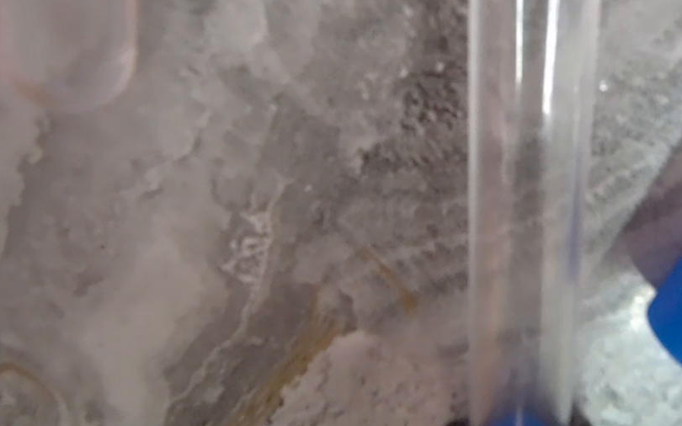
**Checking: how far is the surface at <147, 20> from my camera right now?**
approx. 8.0 centimetres

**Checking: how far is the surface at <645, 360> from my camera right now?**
approx. 8.4 centimetres

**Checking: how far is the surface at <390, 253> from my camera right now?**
approx. 8.7 centimetres

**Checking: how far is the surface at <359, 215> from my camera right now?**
approx. 8.6 centimetres

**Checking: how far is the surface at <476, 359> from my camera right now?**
approx. 9.2 centimetres

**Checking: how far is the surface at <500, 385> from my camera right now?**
approx. 9.3 centimetres

